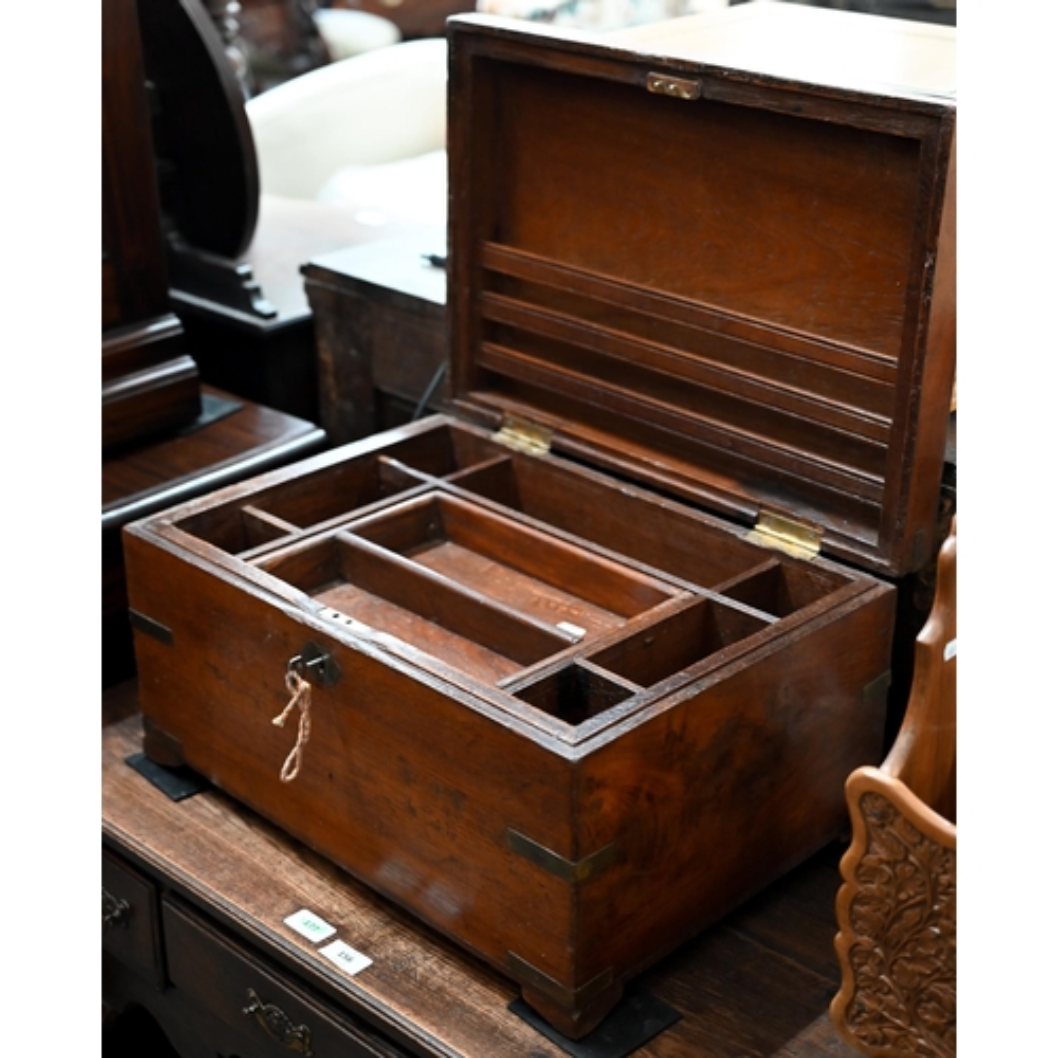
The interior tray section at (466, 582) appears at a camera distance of 1.71 meters.
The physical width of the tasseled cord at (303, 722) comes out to 0.02 meters.
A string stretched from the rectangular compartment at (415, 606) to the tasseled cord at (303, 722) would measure 0.14 meters.
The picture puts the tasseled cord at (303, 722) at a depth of 1.57 meters.
